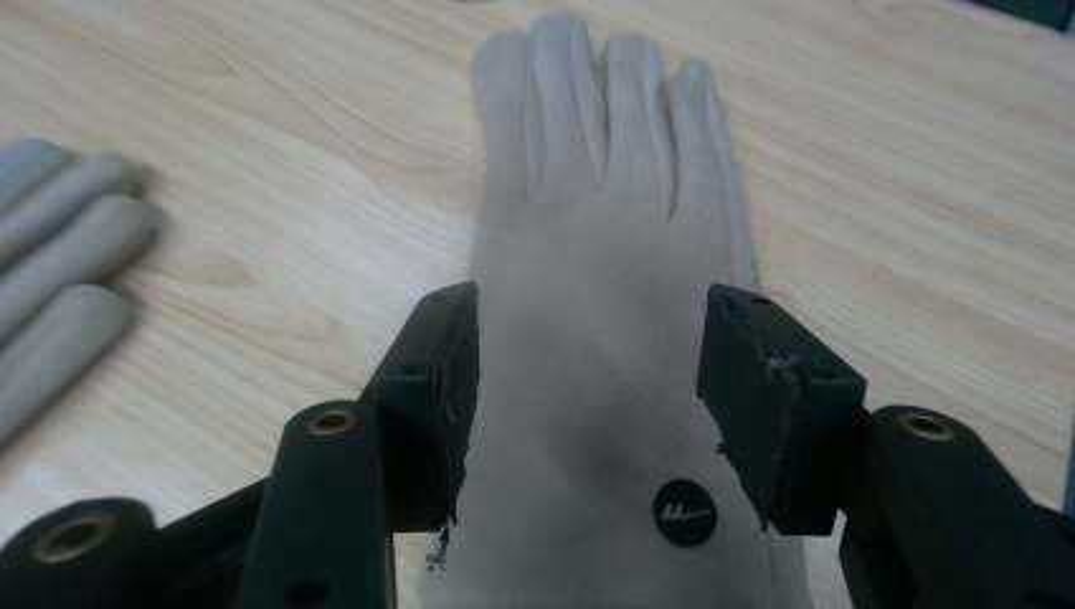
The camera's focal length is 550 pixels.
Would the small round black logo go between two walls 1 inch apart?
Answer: yes
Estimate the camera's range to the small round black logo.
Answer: 5 inches
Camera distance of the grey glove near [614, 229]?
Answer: 6 inches
